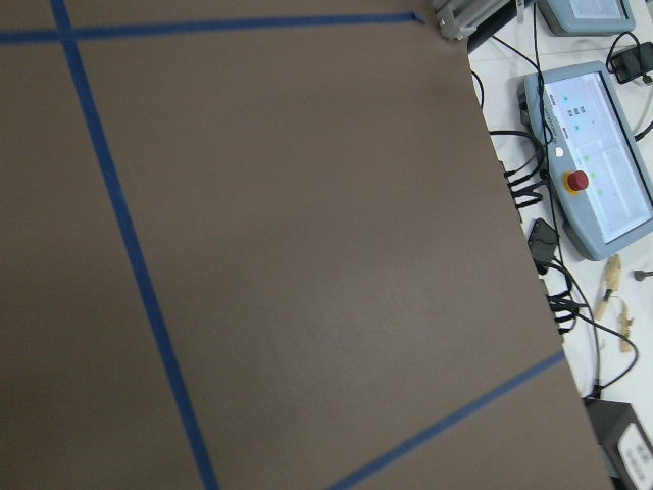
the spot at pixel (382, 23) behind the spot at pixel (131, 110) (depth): 5.0 inches
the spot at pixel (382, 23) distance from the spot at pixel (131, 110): 10.8 inches
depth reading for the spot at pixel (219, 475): 13.7 inches
